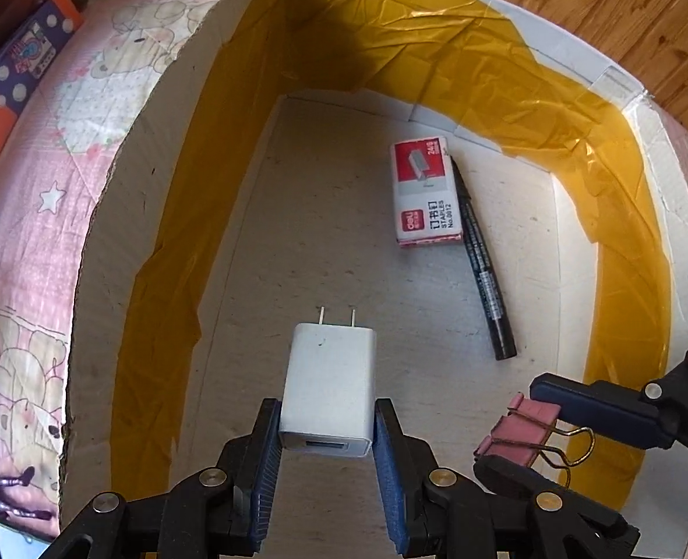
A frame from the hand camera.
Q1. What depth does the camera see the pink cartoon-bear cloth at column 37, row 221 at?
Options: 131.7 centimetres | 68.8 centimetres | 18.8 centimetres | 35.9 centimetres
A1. 18.8 centimetres

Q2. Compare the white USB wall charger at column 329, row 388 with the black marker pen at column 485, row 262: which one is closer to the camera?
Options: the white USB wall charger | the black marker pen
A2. the white USB wall charger

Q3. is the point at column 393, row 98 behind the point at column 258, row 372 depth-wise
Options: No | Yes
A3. Yes

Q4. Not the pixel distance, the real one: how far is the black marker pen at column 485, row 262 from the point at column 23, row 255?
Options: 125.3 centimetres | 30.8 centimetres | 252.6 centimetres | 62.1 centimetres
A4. 30.8 centimetres

